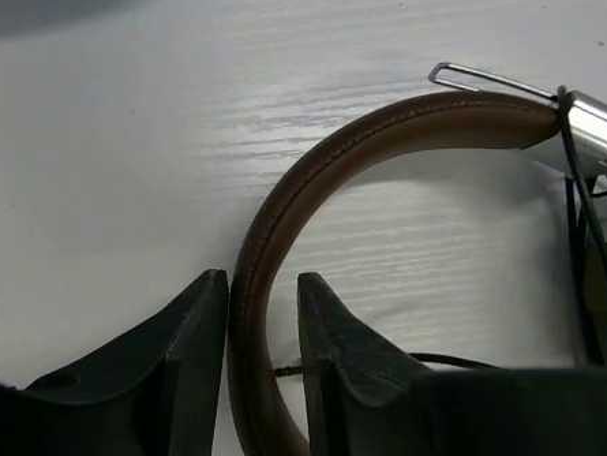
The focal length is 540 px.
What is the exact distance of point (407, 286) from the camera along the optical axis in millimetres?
182

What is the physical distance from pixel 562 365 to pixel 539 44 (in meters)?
0.115

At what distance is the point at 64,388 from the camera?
6.8cm

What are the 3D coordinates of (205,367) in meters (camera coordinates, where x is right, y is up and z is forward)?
(-0.021, -0.030, 0.114)

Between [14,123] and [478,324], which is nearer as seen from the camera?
[14,123]

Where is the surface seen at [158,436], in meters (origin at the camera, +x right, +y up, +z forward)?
(-0.021, -0.030, 0.075)

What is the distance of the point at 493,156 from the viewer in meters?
0.190

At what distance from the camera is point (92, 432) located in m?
0.051

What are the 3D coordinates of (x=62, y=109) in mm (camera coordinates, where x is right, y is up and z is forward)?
(-78, 38, 168)

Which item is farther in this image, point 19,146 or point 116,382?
point 19,146

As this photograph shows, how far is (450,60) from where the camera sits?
190 millimetres

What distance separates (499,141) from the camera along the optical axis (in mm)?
163

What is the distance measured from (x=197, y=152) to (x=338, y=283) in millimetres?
64

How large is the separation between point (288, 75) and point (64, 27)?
75 millimetres

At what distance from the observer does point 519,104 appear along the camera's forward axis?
0.154 meters

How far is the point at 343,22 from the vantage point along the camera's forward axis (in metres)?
0.184

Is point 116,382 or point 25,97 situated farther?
point 25,97

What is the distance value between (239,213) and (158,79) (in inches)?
2.02

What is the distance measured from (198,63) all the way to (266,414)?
4.43 inches

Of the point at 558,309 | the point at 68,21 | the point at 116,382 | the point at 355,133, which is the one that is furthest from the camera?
the point at 558,309

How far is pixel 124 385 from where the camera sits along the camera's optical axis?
0.070 metres

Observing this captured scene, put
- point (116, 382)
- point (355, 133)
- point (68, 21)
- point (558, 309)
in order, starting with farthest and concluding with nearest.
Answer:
point (558, 309), point (68, 21), point (355, 133), point (116, 382)

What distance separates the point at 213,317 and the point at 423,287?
0.086m
